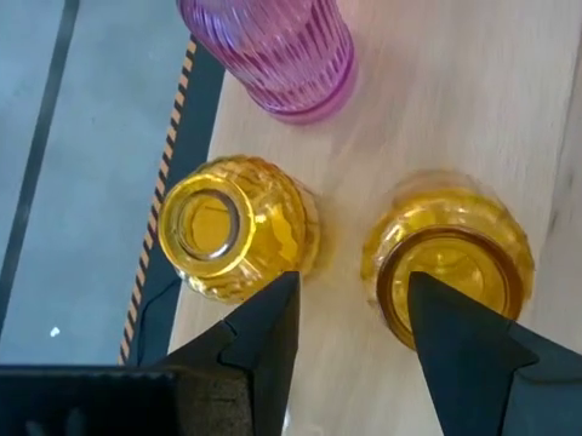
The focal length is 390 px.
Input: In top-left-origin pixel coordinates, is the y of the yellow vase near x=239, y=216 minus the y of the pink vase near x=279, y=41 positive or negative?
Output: positive
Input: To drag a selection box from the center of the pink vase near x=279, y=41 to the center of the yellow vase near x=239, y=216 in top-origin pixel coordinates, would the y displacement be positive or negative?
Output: positive
